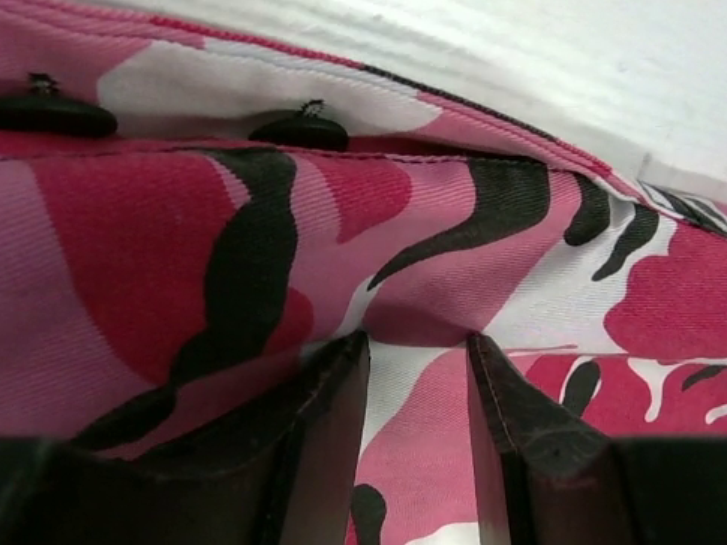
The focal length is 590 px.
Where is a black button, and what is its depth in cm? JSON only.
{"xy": [300, 129], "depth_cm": 10.9}
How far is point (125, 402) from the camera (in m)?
0.099
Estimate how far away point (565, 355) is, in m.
0.175
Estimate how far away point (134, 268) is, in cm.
8.6
